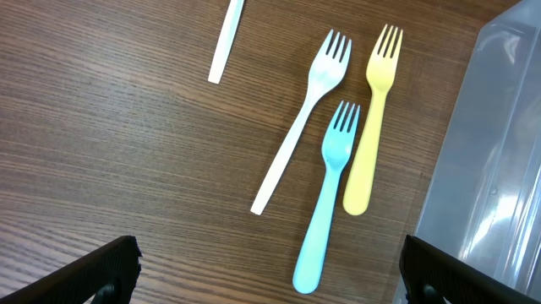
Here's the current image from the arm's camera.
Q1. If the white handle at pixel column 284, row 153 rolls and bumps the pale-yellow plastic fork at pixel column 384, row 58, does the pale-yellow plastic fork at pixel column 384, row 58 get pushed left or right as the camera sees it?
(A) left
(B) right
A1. B

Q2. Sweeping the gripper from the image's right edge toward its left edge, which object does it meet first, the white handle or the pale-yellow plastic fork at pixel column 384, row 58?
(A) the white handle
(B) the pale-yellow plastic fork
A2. B

